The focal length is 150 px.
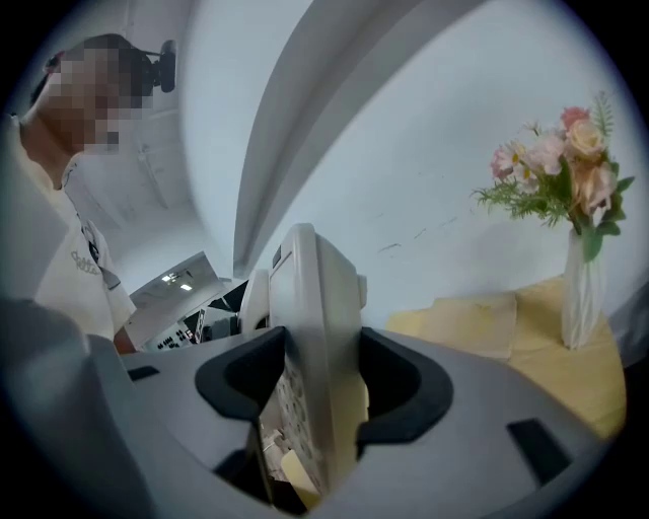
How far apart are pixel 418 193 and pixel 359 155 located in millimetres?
185

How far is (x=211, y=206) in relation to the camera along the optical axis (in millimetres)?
1132

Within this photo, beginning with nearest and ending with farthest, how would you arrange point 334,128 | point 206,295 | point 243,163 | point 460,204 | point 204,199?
point 460,204, point 334,128, point 243,163, point 204,199, point 206,295

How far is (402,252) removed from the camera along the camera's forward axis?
0.430m

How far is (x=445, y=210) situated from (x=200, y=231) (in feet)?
10.994

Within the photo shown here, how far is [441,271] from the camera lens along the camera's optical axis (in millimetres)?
367

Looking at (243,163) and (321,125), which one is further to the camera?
(243,163)

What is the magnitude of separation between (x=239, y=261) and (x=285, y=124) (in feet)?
5.290

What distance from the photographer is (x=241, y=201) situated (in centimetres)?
66.1

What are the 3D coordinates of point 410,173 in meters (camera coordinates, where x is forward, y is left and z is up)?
(0.312, -0.206, 0.197)

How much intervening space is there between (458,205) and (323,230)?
0.458 metres

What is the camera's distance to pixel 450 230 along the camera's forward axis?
308mm

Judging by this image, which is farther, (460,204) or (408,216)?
(408,216)

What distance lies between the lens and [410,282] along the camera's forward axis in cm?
45.4

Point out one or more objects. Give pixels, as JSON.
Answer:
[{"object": "telephone", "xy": [314, 345]}]

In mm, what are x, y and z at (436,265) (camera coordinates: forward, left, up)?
(370, -313, -24)

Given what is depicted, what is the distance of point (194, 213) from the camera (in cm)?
238.5

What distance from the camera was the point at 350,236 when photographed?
0.535 meters
